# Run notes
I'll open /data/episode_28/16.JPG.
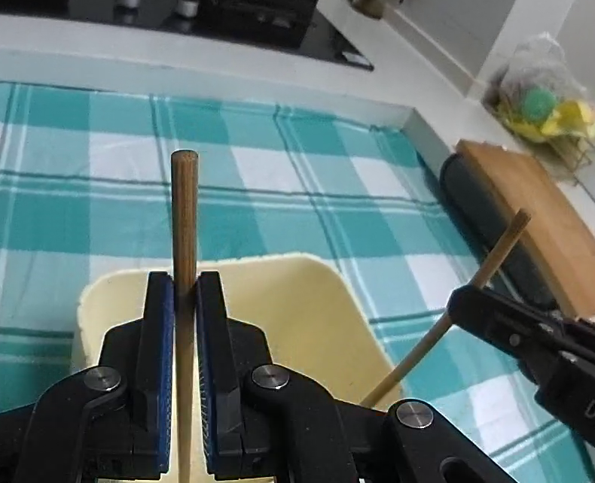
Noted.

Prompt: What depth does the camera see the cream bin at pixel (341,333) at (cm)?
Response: 28.4 centimetres

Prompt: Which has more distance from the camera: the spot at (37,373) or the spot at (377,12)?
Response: the spot at (377,12)

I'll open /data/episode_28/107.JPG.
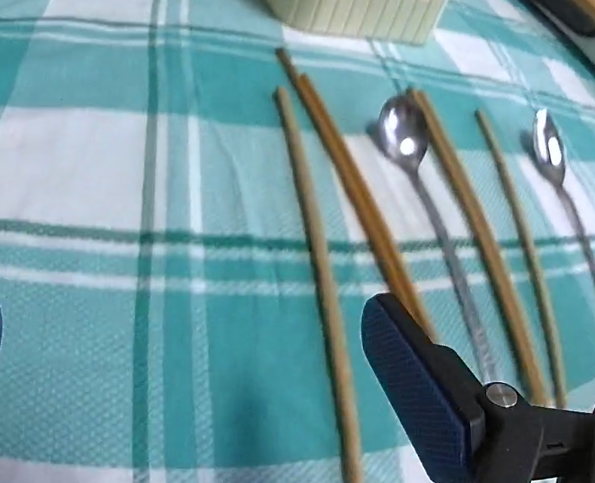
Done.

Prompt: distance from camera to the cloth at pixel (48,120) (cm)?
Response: 20.3 centimetres

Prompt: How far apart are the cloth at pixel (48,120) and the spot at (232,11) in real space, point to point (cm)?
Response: 18.1 centimetres

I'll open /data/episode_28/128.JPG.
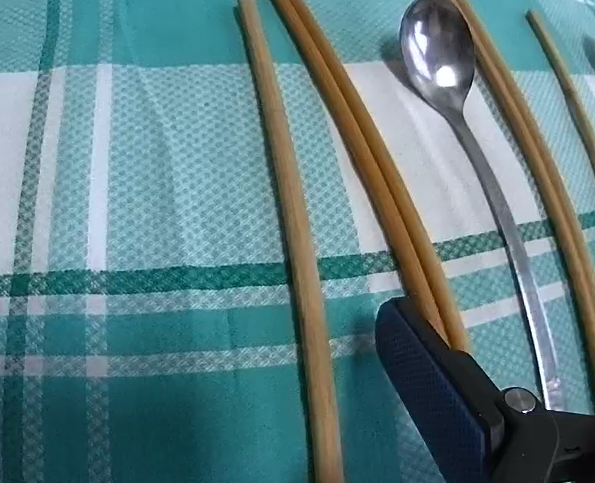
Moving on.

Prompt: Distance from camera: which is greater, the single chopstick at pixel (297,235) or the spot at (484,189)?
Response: the spot at (484,189)

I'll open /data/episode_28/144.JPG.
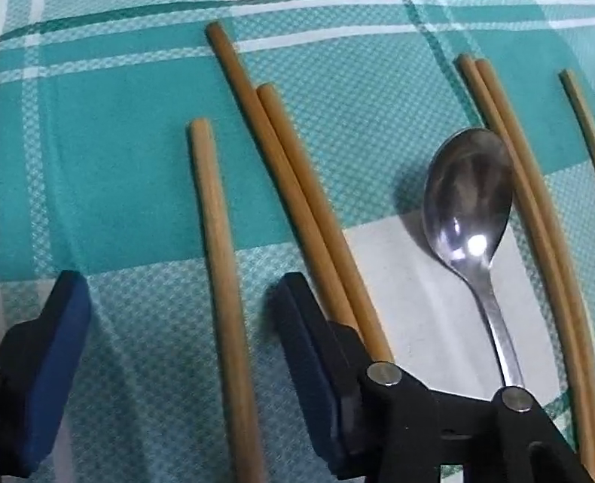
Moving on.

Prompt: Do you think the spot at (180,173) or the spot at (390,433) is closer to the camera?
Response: the spot at (390,433)

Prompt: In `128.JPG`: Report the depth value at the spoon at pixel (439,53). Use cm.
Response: 15.8 centimetres

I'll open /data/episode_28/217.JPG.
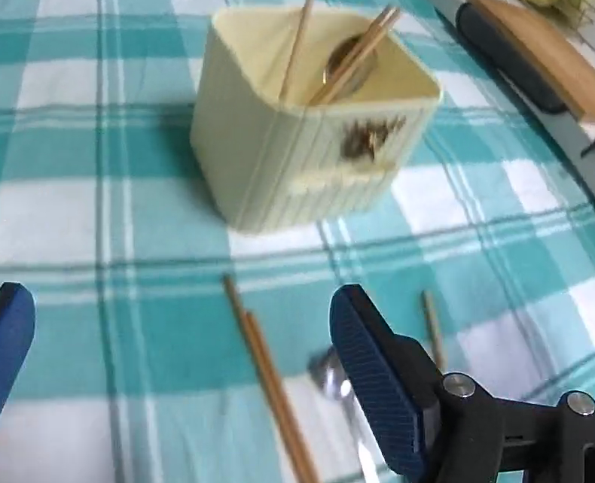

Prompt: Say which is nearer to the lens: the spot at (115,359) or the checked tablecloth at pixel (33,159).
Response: the spot at (115,359)

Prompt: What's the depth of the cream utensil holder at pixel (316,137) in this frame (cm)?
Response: 28.5 centimetres

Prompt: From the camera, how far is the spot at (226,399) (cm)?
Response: 27.8 centimetres

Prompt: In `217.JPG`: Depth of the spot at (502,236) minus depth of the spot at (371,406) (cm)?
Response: 35.0 centimetres

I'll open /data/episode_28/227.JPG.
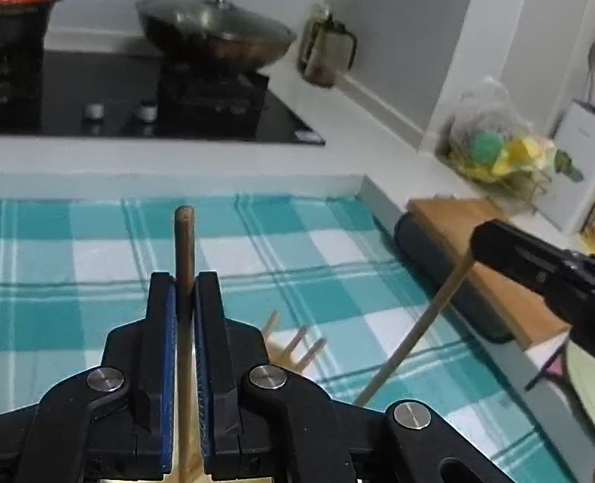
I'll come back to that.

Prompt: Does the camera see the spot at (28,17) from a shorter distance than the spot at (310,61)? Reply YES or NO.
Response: YES

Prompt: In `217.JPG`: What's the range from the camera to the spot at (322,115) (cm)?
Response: 27.2 centimetres

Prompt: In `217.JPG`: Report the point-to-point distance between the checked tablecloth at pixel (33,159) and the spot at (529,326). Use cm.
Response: 45.8 centimetres

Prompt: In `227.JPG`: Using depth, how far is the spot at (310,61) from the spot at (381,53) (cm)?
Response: 20.9 centimetres

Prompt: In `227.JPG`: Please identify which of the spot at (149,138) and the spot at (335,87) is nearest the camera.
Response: the spot at (149,138)

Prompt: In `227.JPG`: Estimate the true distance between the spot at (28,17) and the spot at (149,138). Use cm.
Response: 29.5 centimetres

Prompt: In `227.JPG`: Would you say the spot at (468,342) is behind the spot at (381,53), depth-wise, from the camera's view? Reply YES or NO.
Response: NO

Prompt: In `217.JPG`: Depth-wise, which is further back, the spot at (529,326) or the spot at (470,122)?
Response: the spot at (470,122)

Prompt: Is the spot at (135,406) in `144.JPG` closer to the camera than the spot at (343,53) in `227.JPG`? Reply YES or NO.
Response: YES

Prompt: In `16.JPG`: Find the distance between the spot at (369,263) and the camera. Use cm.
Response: 50.4 centimetres

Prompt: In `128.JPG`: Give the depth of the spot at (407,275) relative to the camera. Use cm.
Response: 13.4 centimetres

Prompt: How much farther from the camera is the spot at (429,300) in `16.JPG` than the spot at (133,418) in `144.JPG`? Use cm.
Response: 39.6 centimetres

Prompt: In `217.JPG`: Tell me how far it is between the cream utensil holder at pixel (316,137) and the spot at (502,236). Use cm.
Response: 26.8 centimetres

